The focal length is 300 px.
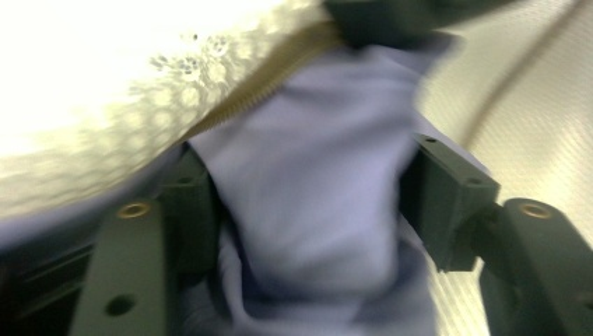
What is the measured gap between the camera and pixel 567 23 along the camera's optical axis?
229 mm

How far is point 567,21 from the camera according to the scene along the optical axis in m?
0.23

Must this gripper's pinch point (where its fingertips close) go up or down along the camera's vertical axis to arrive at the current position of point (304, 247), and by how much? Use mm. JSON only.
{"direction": "down", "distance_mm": 24}

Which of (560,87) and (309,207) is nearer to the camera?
(309,207)

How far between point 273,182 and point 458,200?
0.05 metres

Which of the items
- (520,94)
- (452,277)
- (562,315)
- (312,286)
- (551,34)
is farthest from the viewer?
(551,34)

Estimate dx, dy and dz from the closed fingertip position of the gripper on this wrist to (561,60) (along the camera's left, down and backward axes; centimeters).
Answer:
(-18.0, -7.0, -10.2)

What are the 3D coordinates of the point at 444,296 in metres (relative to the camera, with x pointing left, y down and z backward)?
(-0.067, 0.058, -0.137)

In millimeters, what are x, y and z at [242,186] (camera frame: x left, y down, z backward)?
(14, 5, -78)

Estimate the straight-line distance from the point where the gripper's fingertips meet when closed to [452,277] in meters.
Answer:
0.09

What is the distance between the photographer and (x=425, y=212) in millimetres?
91

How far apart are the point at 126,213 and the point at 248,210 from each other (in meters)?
0.03

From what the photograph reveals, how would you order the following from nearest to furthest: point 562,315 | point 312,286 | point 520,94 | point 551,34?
point 562,315 < point 312,286 < point 520,94 < point 551,34

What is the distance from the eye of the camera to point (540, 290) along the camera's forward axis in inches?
2.09

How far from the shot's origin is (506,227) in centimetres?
6.8

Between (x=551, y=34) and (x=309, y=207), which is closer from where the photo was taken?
(x=309, y=207)

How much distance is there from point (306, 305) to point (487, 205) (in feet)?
0.17

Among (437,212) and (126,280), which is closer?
(126,280)

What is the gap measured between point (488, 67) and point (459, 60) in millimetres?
20

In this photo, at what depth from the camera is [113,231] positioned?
0.210 ft

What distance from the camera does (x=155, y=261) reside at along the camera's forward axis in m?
0.06

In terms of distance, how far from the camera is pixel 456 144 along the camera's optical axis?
0.590ft

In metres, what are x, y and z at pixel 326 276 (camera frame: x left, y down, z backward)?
(-0.007, 0.026, -0.074)

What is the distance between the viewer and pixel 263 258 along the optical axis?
0.07 m

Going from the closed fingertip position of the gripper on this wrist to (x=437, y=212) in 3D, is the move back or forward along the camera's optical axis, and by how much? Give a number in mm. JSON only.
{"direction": "back", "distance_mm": 22}

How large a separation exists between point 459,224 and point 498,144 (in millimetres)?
129

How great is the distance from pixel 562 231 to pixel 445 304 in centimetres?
8.6
